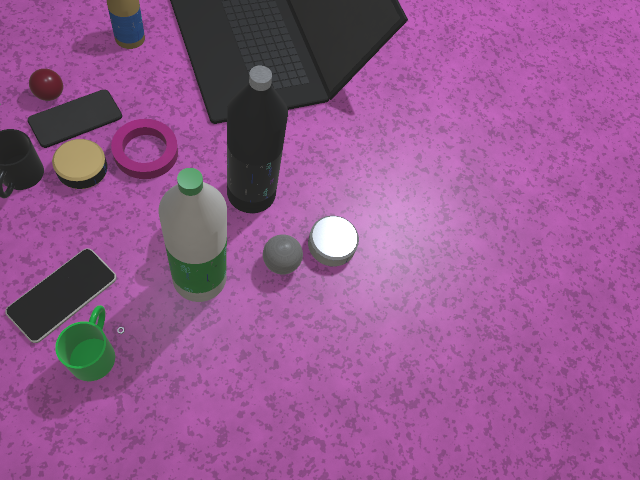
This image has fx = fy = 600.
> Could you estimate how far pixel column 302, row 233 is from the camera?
~1055 mm
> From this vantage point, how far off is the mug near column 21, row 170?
~971 mm
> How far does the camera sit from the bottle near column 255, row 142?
~865 mm
